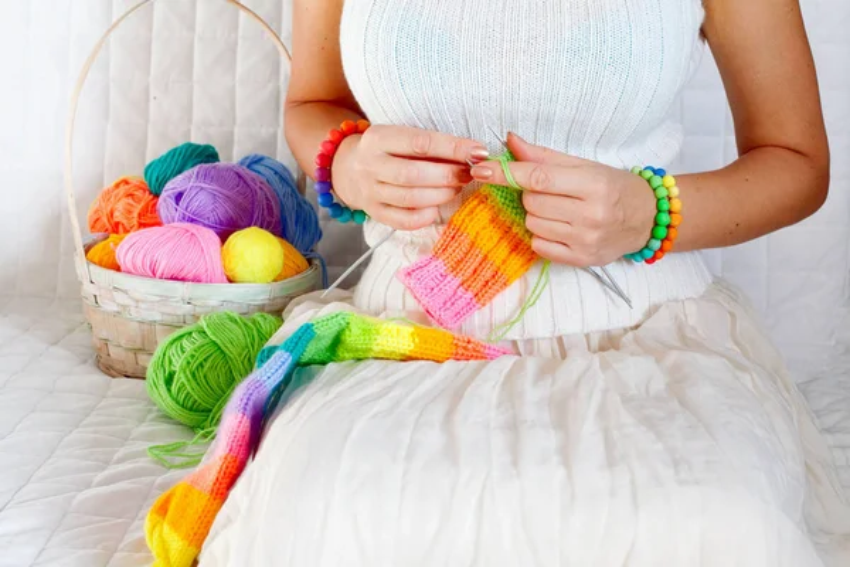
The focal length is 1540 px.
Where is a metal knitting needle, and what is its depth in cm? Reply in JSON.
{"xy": [591, 271], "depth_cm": 107.8}
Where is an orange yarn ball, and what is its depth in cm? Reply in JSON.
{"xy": [123, 207], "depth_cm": 136.8}
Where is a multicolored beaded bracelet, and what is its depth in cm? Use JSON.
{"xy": [325, 172], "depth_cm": 112.6}
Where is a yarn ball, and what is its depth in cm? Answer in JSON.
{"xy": [206, 365], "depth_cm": 117.4}
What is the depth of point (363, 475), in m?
0.904
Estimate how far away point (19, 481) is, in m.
1.092
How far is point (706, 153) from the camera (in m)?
1.386
